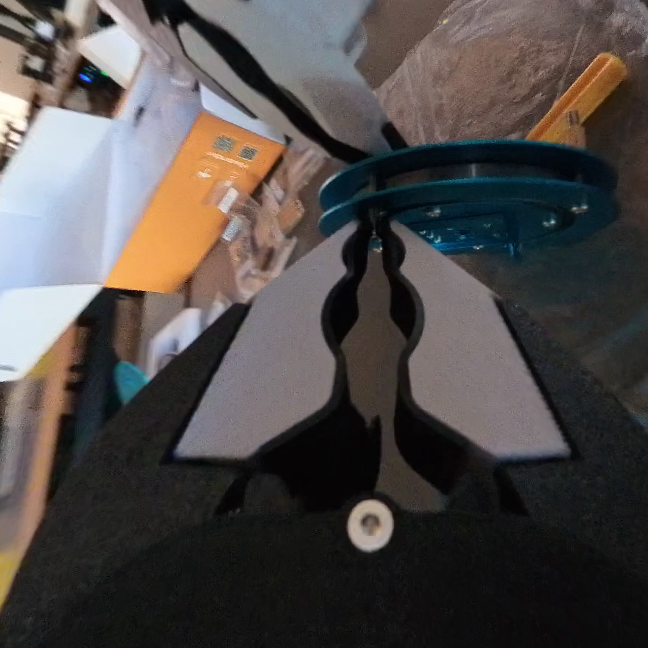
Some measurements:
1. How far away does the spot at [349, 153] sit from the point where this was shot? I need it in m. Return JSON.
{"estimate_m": 0.136}
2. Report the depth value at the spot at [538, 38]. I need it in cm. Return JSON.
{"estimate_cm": 19.2}
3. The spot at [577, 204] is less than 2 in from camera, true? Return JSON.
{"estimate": false}
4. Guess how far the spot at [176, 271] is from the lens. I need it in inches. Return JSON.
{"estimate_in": 21.1}
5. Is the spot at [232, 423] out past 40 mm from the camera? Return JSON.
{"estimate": true}
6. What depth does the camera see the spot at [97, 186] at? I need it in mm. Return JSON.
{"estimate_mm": 662}
